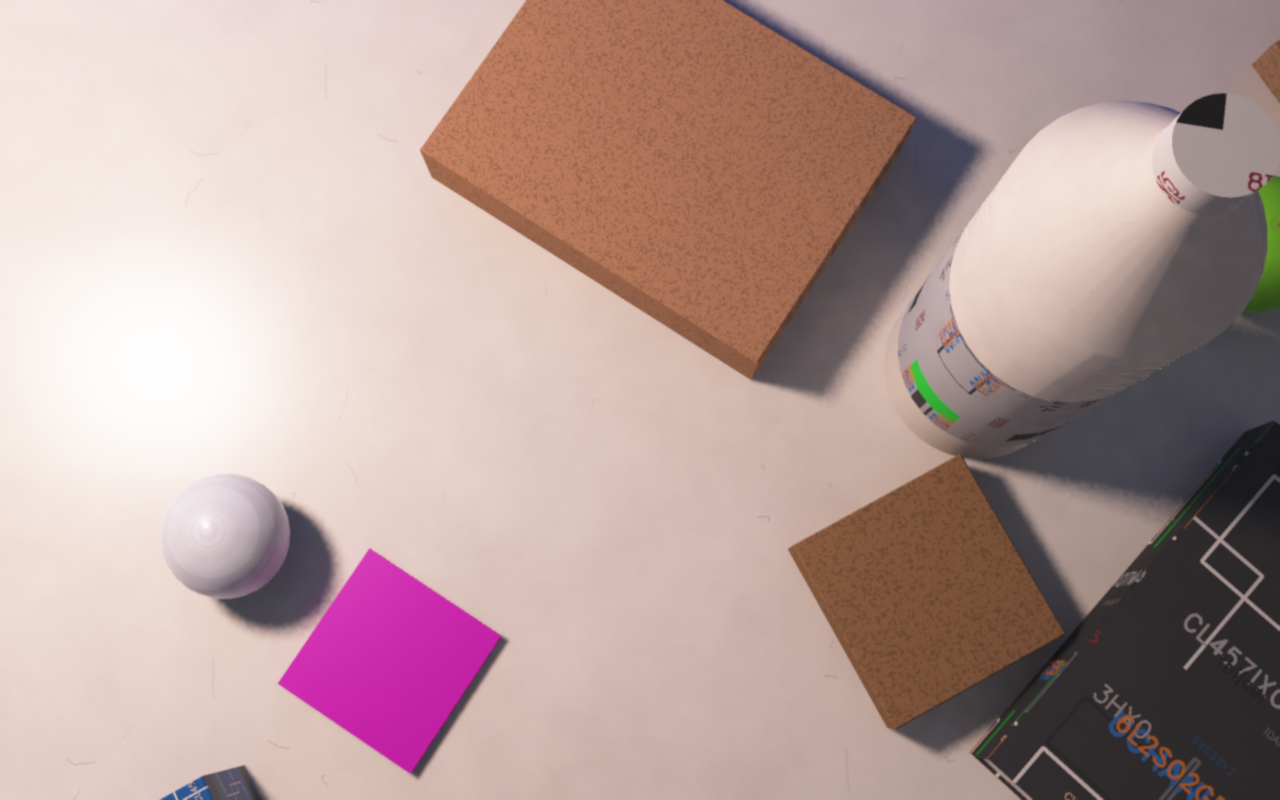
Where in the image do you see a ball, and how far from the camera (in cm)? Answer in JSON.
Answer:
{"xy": [225, 536], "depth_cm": 64.0}

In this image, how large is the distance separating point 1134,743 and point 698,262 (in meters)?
0.288

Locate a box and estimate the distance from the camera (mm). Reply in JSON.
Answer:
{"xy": [671, 158], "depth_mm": 685}

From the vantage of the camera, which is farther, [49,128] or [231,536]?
[49,128]

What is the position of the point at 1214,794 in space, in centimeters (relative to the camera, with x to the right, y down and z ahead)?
(25.1, 17.2, 64.1)

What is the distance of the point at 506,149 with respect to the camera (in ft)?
2.249

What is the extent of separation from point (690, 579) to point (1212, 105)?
1.172ft

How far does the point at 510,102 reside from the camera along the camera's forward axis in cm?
69.0

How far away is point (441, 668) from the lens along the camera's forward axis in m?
0.679

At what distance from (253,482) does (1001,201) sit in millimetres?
360

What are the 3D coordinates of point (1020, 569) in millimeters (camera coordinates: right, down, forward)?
(173, 77, 667)

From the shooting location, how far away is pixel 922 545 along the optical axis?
0.669 metres

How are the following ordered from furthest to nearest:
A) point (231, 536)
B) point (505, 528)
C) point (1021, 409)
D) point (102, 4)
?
point (102, 4) > point (505, 528) > point (231, 536) > point (1021, 409)

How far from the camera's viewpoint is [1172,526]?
26.73 inches

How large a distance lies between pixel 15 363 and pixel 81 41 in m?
0.167

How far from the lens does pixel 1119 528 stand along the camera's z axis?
2.280 feet

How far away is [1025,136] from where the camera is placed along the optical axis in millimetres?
729

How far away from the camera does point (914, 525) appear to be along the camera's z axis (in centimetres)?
67.1

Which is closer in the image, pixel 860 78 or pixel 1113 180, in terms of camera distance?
pixel 1113 180
